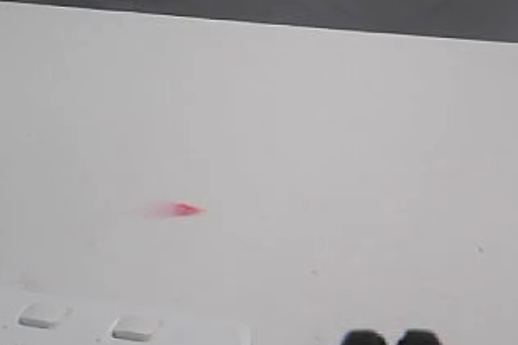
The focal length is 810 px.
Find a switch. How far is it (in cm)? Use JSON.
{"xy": [45, 312], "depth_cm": 35.3}
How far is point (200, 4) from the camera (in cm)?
127.7
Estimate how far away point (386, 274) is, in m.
0.426
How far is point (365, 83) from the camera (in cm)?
62.2
